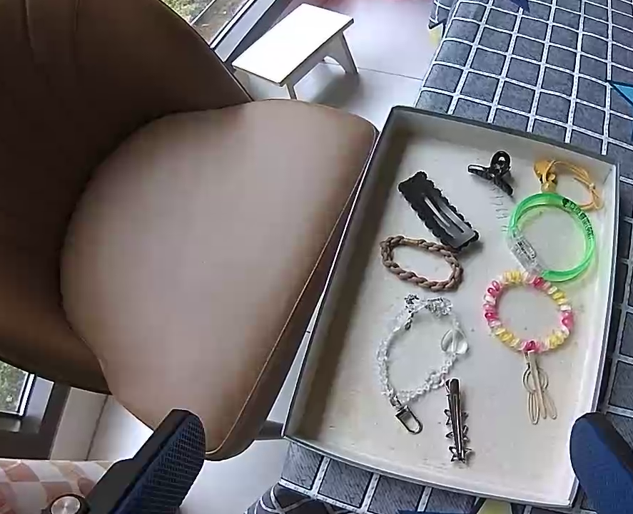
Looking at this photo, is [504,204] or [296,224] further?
[296,224]

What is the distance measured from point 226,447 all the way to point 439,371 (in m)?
0.27

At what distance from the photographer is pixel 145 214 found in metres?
0.59

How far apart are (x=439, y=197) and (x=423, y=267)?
2.51 inches

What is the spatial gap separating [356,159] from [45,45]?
47.9 centimetres

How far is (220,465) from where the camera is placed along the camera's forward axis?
0.90 m

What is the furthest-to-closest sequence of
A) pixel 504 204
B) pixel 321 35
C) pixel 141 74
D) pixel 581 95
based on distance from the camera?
1. pixel 321 35
2. pixel 141 74
3. pixel 581 95
4. pixel 504 204

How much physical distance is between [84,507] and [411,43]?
140.1 cm

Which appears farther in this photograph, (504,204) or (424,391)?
(504,204)

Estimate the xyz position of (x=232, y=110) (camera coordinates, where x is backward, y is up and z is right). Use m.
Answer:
(-0.636, 0.222, -0.132)

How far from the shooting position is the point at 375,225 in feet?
1.22

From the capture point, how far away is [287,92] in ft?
3.41

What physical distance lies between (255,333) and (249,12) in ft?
3.41

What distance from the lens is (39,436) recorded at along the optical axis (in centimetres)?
79.6

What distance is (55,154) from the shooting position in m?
0.58

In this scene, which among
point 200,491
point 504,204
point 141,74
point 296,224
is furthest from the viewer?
point 200,491

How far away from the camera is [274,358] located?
483 mm

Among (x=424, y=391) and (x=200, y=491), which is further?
(x=200, y=491)

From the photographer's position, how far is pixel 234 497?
0.86 m

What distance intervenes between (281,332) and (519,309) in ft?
0.87

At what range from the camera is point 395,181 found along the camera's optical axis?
0.38 metres

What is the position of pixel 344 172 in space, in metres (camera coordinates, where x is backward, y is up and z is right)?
(-0.547, 0.106, 0.033)

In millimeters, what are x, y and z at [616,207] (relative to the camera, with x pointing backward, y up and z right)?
(-300, 45, 243)
